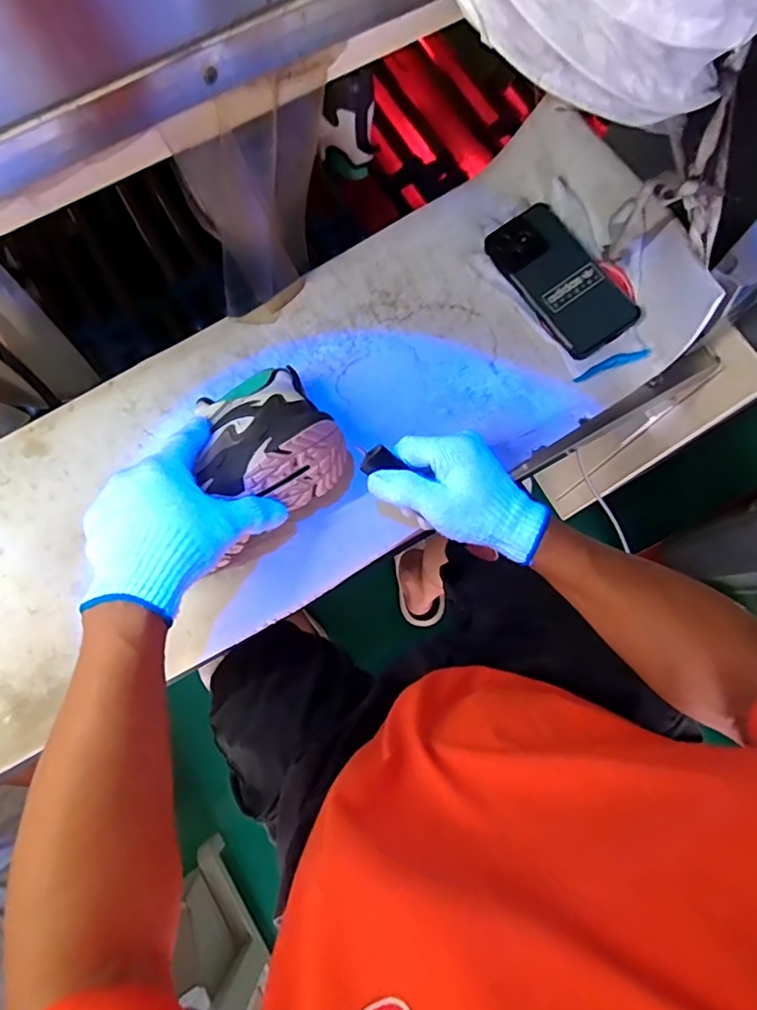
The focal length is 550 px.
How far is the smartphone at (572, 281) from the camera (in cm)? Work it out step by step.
Edges: (507, 221), (614, 340)
Physical size across the view ~ 16.4 cm
Size in the image = sqrt((614 - 507)**2 + (340 - 221)**2) = 160 px
Depth = focal length * physical size / size in the image = 550 * 16.4 / 160 = 56.4 cm
